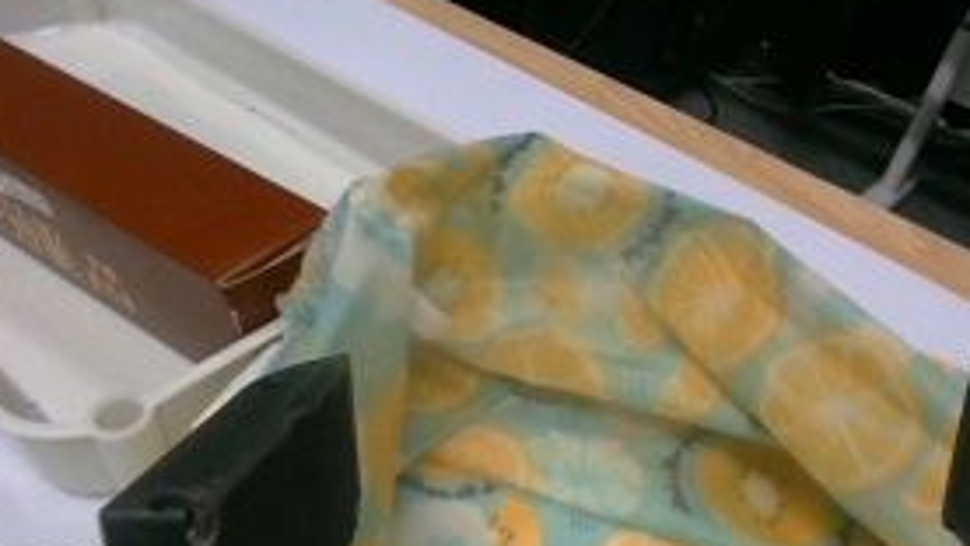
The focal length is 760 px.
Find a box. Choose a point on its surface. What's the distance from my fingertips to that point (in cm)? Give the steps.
Where the fingertips would meet: at (636, 411), depth ~ 11.2 cm
Box: at (173, 236), depth ~ 23.9 cm
Ahead = object depth - fingertip depth = 23.9 - 11.2 = 12.7 cm
Right of the fingertips ~ -13.6 cm
Down from the fingertips ~ -4.8 cm
Distance = sqrt(ahead**2 + right**2 + down**2) = sqrt(12.7**2 + (-13.6)**2 + (-4.8)**2) = 19.2 cm
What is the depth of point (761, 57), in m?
2.062
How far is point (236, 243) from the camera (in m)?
0.240
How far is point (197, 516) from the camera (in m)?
0.061
